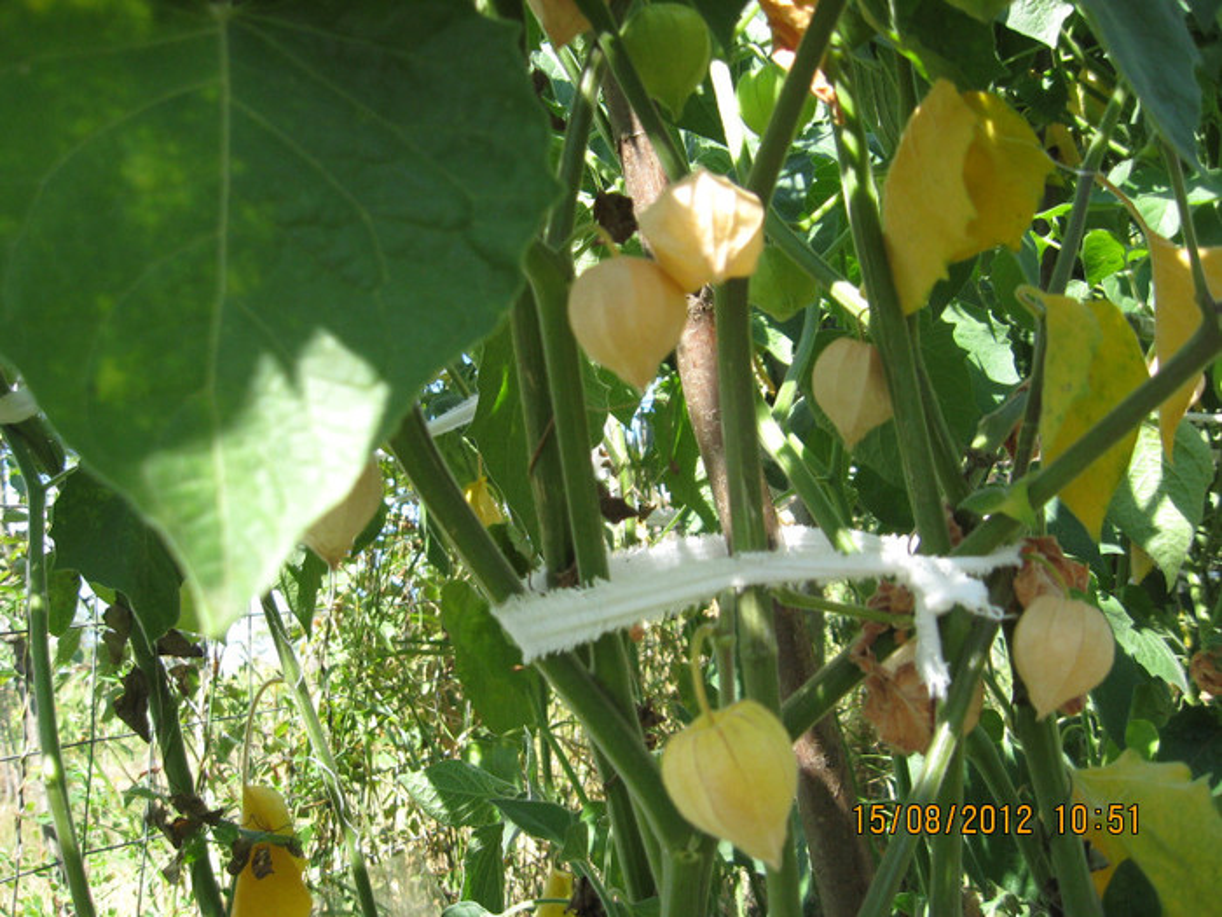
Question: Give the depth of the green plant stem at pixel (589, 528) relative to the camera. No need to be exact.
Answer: About 47 cm from the camera.

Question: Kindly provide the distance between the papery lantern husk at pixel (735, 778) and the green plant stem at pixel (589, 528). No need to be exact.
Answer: 9 cm

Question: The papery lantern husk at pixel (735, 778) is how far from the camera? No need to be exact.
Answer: Approximately 41 cm.

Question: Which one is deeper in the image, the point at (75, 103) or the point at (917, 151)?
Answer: the point at (917, 151)

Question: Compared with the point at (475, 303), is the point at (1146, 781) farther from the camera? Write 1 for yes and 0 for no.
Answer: 1

